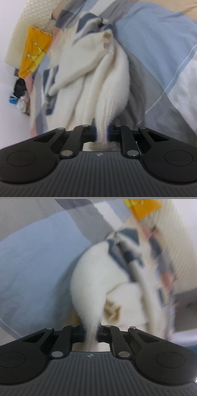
<question>420 mm — is pixel column 175, row 231 closer than that to the camera?
[A] Yes
[B] No</question>
<answer>[B]</answer>
<question>Which object lies further away from the lens, the yellow cushion near column 141, row 206 or the cream padded headboard near column 182, row 252?
[A] the cream padded headboard
[B] the yellow cushion</question>
<answer>[A]</answer>
<question>which one is more distant the checked bed cover near column 23, row 267 or pixel column 139, row 214
[A] pixel column 139, row 214
[B] the checked bed cover near column 23, row 267</question>
<answer>[A]</answer>
<question>Which has the larger depth value, pixel column 36, row 289 or pixel column 138, row 384?
[A] pixel column 36, row 289
[B] pixel column 138, row 384</question>
<answer>[A]</answer>
<question>From where this photo was taken, how far away is pixel column 159, row 222?
[A] 1324 mm
[B] 2036 mm
[C] 560 mm
[D] 861 mm</question>
<answer>[D]</answer>
<question>Tell me the distance from the viewpoint to pixel column 19, row 260.
[A] 545 mm
[B] 1076 mm
[C] 140 mm
[D] 276 mm</question>
<answer>[C]</answer>
<question>Distance from camera to pixel column 11, row 306: does it exceed 60 mm?
[A] Yes
[B] No</question>
<answer>[A]</answer>
<question>Roughly how far is the cream padded headboard near column 182, row 252 from the yellow cushion near column 141, row 206 in the actual scene?
[A] 703 mm
[B] 1349 mm</question>
<answer>[A]</answer>
